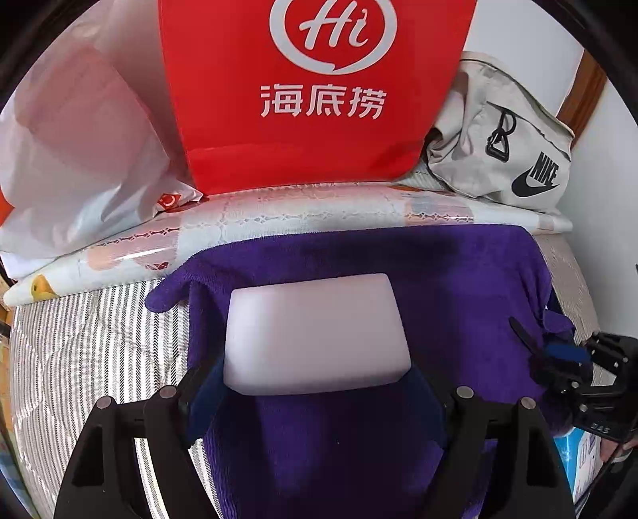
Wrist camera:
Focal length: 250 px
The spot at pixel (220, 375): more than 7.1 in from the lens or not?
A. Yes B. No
B.
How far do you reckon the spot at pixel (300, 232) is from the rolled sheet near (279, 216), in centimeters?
1.9 cm.
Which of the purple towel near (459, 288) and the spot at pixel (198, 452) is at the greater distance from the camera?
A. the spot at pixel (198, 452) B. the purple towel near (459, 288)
B.
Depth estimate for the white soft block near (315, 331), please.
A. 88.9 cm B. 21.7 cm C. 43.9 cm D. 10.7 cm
D.
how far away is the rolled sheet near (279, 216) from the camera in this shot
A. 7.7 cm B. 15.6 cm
B.
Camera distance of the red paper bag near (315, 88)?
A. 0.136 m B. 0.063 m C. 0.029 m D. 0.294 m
A.
